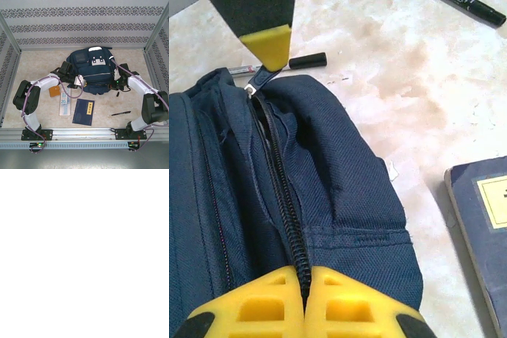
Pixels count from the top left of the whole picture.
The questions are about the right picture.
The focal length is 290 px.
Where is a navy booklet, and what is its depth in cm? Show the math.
Location: (506, 243)
Edges: (493, 158), (493, 322)
Size in the image = 322 - 158 = 164 px
Actual size ≈ 9.4 cm
Distance = focal length × actual size / size in the image = 290 × 9.4 / 164 = 16.6 cm
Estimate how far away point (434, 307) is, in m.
0.170
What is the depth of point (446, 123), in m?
0.221
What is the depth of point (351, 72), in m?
0.281
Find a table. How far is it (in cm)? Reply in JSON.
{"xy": [403, 88], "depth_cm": 25.0}
